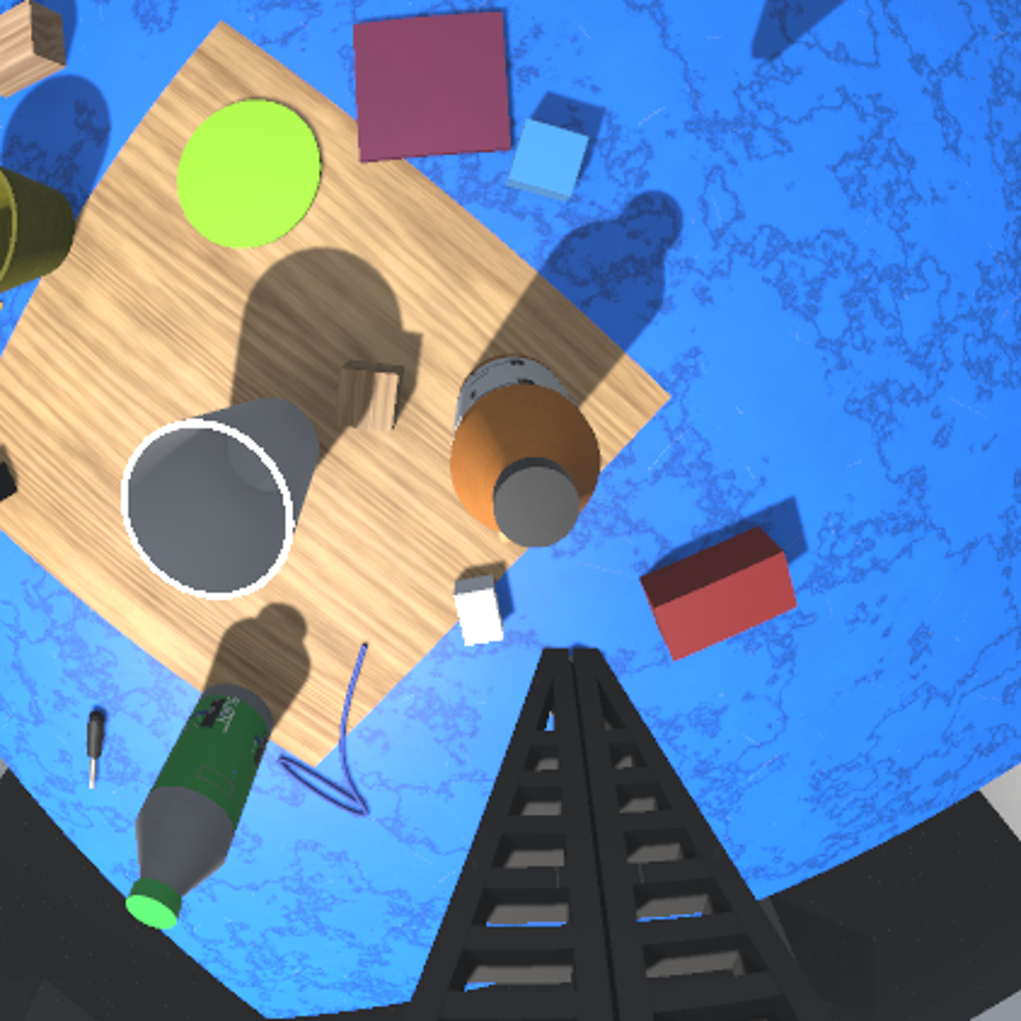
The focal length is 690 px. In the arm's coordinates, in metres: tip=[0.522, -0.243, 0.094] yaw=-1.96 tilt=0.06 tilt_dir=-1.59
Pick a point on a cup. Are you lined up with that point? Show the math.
Cup: at (221, 497)
Where the gripper would land: (526, 481)
Error right in the picture: about -0.165 m
Error up in the picture: about -0.050 m
Picture right, in the arm's axes = (cos(yaw), sin(yaw)) = (cos(-1.96), sin(-1.96)) = (-0.379, -0.925)
Picture up, in the arm's axes = (-sin(yaw), cos(yaw)) = (0.925, -0.379)
Move = error right * picture right + error up * picture up = -0.165 * (-0.379, -0.925) + (-0.050) * (0.925, -0.379) = (0.016, 0.172) m
Goal = tip + move = (0.522, -0.243) + (0.016, 0.172) = (0.538, -0.071) m
Length of the move = sqrt(0.016^2 + 0.172^2) = 0.173 m
Lined up (within 0.02 m)? 0.173 >= 0.02, so no
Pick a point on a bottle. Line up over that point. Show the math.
Bottle: at (531, 439)
Where the gripper would land: (526, 481)
Error right in the picture: about 0.003 m
Error up in the picture: about 0.008 m
Picture right, in the arm's axes = (cos(yaw), sin(yaw)) = (cos(-1.96), sin(-1.96)) = (-0.379, -0.925)
Picture up, in the arm's axes = (-sin(yaw), cos(yaw)) = (0.925, -0.379)
Move = error right * picture right + error up * picture up = 0.003 * (-0.379, -0.925) + 0.008 * (0.925, -0.379) = (0.006, -0.006) m
Goal = tip + move = (0.522, -0.243) + (0.006, -0.006) = (0.528, -0.249) m
Length of the move = sqrt(0.006^2 + (-0.006)^2) = 0.008 m
Lined up already (within 0.02 m)? 0.008 < 0.02, so yes
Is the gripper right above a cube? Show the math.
Cube: at (368, 395)
Where the gripper would land: (526, 481)
Error right in the picture: about -0.075 m
Error up in the picture: about 0.005 m
Picture right, in the arm's axes = (cos(yaw), sin(yaw)) = (cos(-1.96), sin(-1.96)) = (-0.379, -0.925)
Picture up, in the arm's axes = (-sin(yaw), cos(yaw)) = (0.925, -0.379)
Move = error right * picture right + error up * picture up = -0.075 * (-0.379, -0.925) + 0.005 * (0.925, -0.379) = (0.033, 0.067) m
Goal = tip + move = (0.522, -0.243) + (0.033, 0.067) = (0.555, -0.176) m
Length of the move = sqrt(0.033^2 + 0.067^2) = 0.075 m
Lined up (within 0.02 m)? 0.075 >= 0.02, so no
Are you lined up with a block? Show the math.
Block: at (477, 610)
Where the gripper would land: (526, 481)
Error right in the picture: about -0.018 m
Error up in the picture: about -0.132 m
Picture right, in the arm's axes = (cos(yaw), sin(yaw)) = (cos(-1.96), sin(-1.96)) = (-0.379, -0.925)
Picture up, in the arm's axes = (-sin(yaw), cos(yaw)) = (0.925, -0.379)
Move = error right * picture right + error up * picture up = -0.018 * (-0.379, -0.925) + (-0.132) * (0.925, -0.379) = (-0.115, 0.067) m
Goal = tip + move = (0.522, -0.243) + (-0.115, 0.067) = (0.407, -0.176) m
Length of the move = sqrt((-0.115)^2 + 0.067^2) = 0.133 m
Lined up (within 0.02 m)? 0.133 >= 0.02, so no
